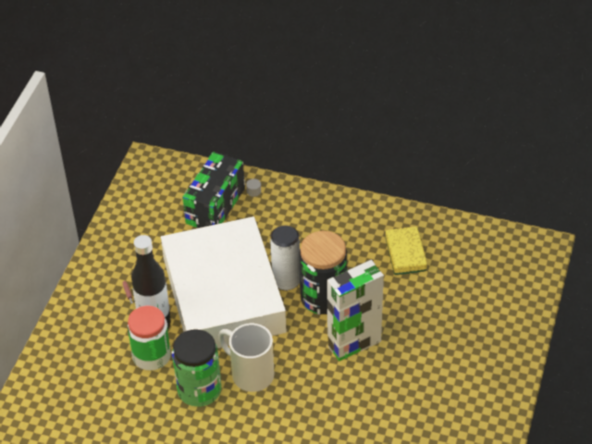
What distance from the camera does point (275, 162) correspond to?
4012 millimetres

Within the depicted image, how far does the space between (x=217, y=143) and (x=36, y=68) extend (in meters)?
0.637

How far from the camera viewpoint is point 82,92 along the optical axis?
13.820ft

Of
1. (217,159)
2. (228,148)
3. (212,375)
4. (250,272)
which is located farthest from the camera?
(228,148)

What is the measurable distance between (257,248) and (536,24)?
1951 millimetres

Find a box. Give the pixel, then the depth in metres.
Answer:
(223,278), 2.668 metres

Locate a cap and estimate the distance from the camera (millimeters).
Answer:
(253, 187), 2881 millimeters

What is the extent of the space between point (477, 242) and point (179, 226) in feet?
1.916

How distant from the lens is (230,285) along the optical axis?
265.8 cm

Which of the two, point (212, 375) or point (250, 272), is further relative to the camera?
point (250, 272)

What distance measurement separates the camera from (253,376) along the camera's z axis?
2.548 meters

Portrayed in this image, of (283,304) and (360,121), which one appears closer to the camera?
(283,304)

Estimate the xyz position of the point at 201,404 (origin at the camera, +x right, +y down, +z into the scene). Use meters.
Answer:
(-0.168, 0.323, 2.552)

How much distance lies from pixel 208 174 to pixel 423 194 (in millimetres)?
1212

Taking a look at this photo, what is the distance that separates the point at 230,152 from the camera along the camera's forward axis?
4042 mm

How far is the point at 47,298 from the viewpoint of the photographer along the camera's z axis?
127.06 inches

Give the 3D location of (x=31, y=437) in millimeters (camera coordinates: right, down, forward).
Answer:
(-462, 376, 2528)

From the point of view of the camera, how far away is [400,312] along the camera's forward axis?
269.4cm

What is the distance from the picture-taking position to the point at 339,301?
2.489 metres
